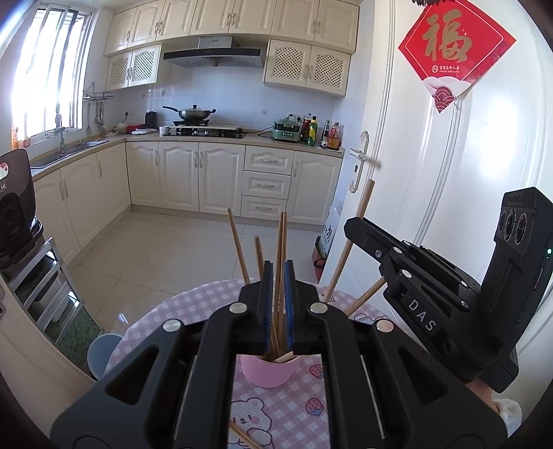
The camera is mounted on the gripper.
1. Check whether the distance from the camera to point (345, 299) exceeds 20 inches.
no
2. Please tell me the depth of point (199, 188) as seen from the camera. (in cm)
roughly 180.9 centimetres
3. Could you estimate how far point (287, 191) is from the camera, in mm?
roughly 1830 millimetres
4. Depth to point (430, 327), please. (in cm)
roughly 6.8 centimetres
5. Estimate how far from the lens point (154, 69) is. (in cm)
roughly 148.2 centimetres
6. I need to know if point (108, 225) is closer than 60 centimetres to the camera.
no
